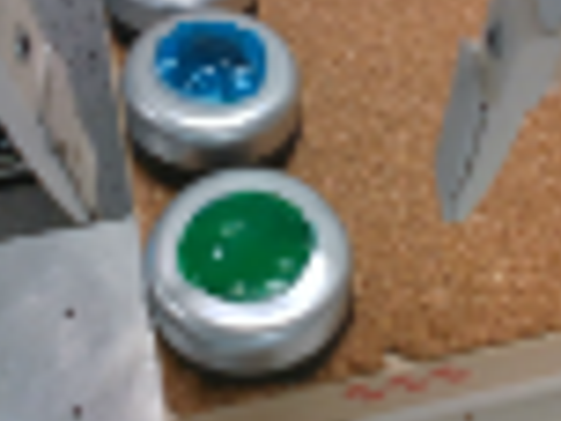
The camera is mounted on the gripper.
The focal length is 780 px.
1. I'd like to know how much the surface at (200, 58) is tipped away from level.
around 11 degrees
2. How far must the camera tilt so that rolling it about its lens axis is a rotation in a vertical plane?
around 56 degrees
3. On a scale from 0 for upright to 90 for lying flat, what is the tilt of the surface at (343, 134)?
around 90 degrees
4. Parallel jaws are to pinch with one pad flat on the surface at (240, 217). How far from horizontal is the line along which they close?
around 86 degrees
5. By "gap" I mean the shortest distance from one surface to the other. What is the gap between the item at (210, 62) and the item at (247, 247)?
around 1.6 inches
